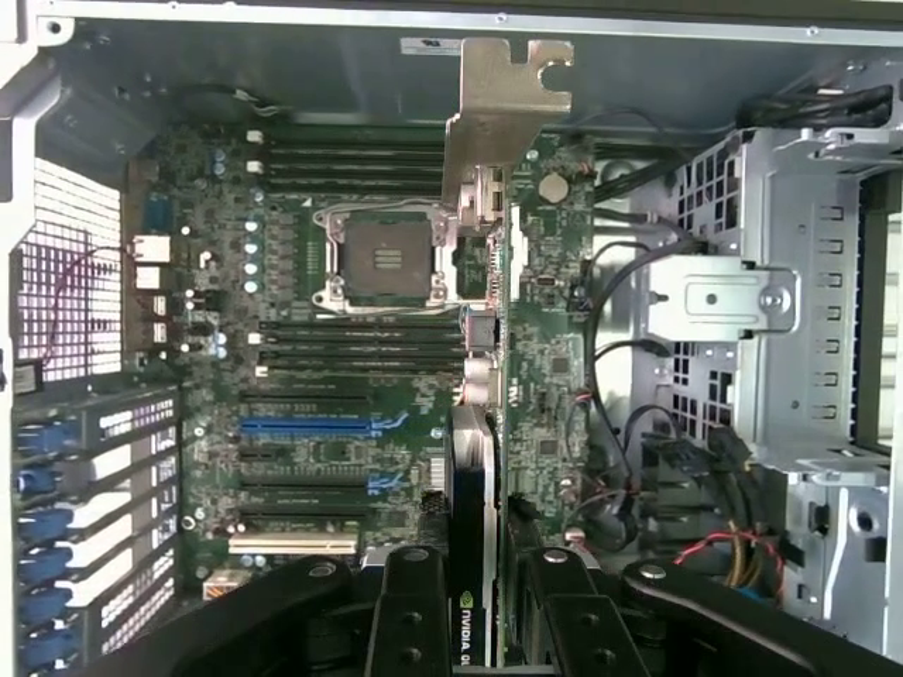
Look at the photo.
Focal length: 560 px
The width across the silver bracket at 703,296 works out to 4.7 cm.
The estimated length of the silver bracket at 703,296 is 8.6 cm.
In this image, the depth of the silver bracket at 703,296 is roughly 31.2 cm.
